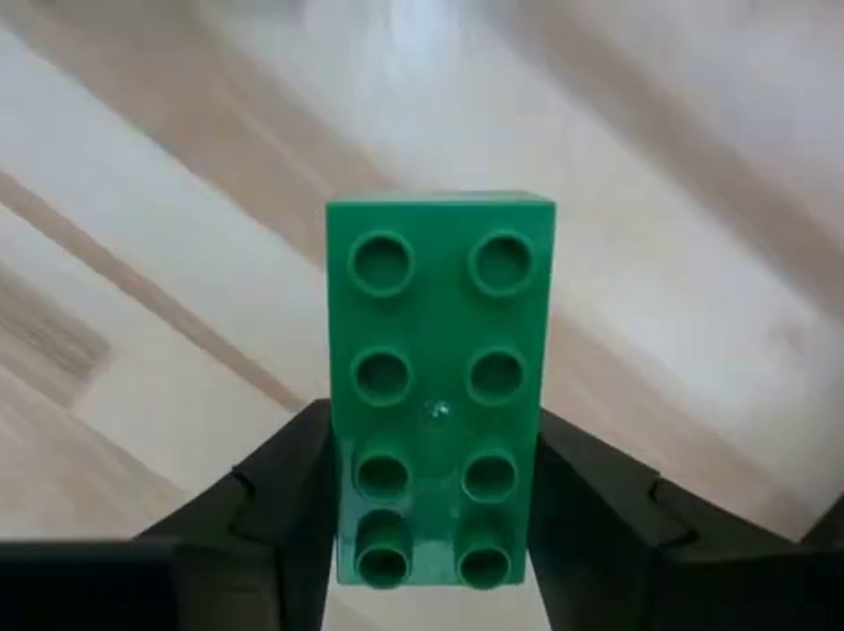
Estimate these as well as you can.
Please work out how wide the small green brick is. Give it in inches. about 1.2 inches
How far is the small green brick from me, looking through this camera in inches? about 3.2 inches
